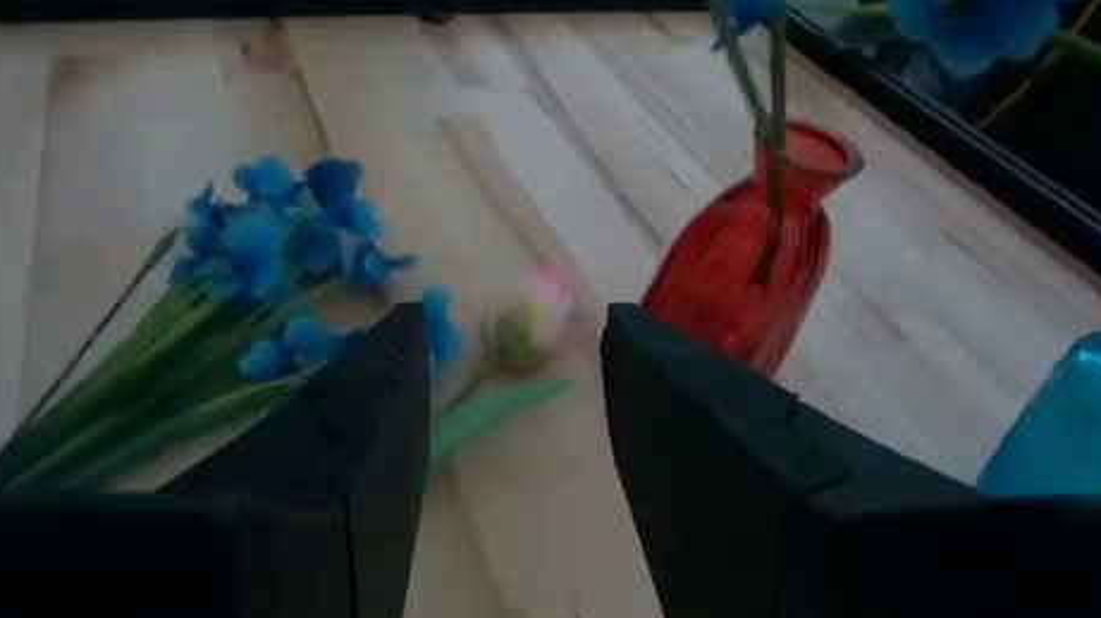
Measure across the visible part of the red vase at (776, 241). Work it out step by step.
Physical size ≈ 4.5 cm
Endpoints: (708, 207), (825, 266)
Apparent size = √((825 - 708)² + (266 - 207)²) = 131 px
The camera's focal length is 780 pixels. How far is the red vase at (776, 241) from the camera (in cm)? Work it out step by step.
Depth = focal length · physical size / apparent size = 780 · 4.5 / 131 = 26.8 cm
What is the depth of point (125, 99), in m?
0.405
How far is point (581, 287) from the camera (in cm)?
34.5
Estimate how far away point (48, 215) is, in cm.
32.9
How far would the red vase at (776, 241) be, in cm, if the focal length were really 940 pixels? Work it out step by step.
Depth = focal length · physical size / apparent size = 940 · 4.5 / 131 = 32.3 cm
